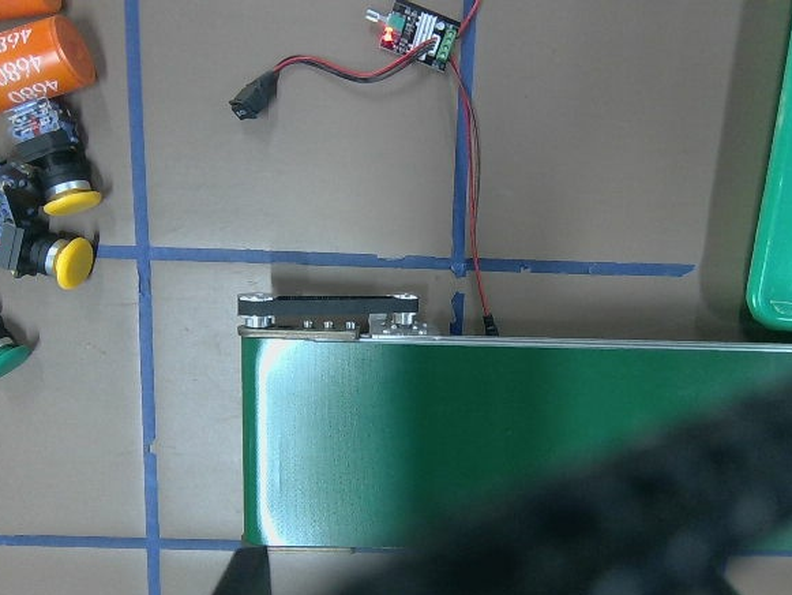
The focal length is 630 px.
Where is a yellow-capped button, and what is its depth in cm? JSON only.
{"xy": [72, 265], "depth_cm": 45.5}
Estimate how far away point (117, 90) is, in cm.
46.1
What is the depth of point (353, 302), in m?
0.440
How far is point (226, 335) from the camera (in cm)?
49.3
